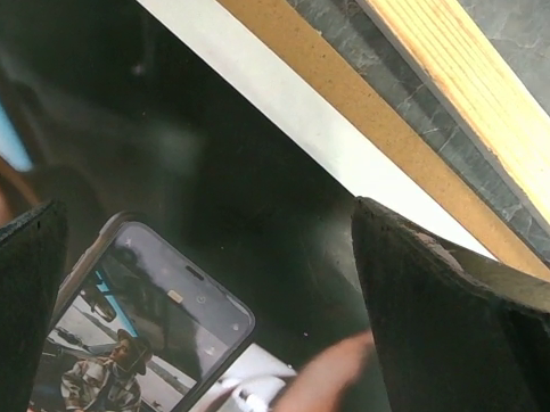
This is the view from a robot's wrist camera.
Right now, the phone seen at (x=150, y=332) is 3 inches from the gripper tips.
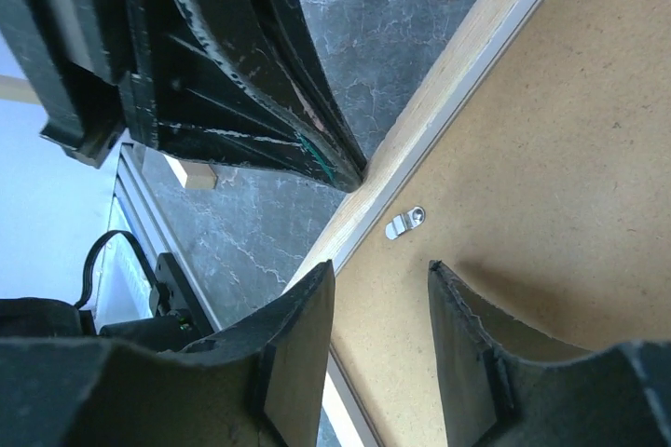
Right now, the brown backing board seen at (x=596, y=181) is 3 inches from the gripper tips.
